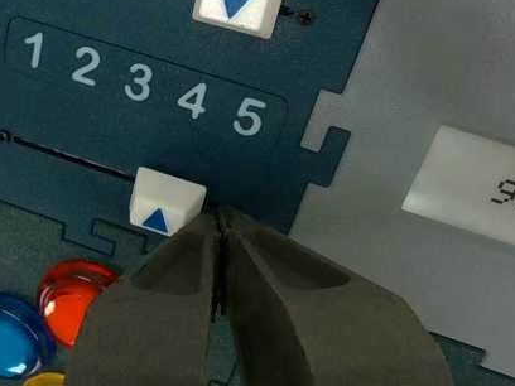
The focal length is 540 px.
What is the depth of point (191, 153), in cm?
14.5
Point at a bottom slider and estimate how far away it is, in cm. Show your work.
Location: (168, 199)
Opposite edges: (156, 231), (173, 177)
Apparent span = sqrt((173 - 156)^2 + (231 - 177)^2) = 57 px
True span: about 1.5 cm
Depth = focal length * true span / apparent span = 540 * 1.5 / 57 = 14.2 cm
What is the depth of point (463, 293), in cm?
14.3
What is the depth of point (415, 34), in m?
0.124
